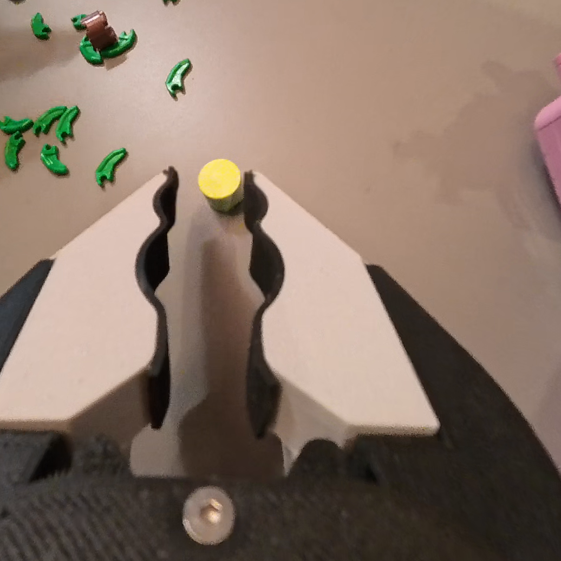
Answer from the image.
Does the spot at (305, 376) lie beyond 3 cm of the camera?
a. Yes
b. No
a
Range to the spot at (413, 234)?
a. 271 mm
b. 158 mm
b
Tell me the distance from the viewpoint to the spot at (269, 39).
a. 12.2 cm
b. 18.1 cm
b
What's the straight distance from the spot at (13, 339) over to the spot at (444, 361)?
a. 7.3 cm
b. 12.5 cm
a
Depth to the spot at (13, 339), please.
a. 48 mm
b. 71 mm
b
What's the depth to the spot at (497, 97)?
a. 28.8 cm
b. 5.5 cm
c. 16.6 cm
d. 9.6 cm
c
